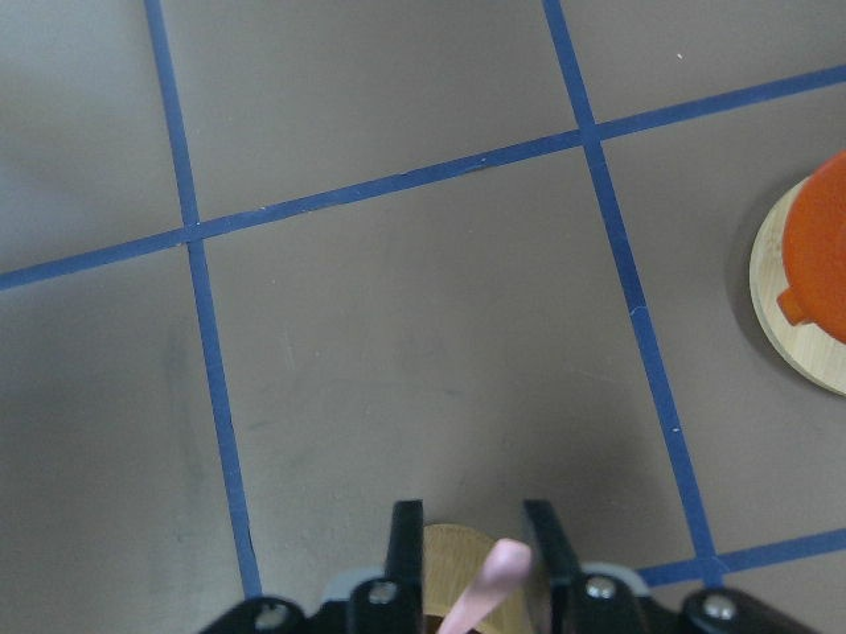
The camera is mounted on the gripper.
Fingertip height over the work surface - 17.1 cm
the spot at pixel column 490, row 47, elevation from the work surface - 0.0 cm
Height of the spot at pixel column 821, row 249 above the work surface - 13.7 cm
